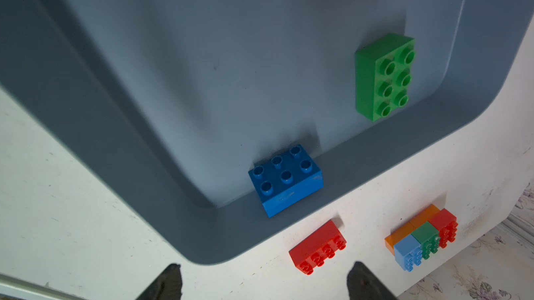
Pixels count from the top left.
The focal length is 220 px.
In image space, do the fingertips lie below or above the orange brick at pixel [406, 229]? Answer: Below
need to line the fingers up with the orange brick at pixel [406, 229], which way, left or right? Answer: Right
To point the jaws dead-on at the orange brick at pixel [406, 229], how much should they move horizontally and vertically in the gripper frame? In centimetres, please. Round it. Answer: 22 centimetres right and 18 centimetres down
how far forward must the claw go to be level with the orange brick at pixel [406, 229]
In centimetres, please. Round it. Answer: About 20 centimetres
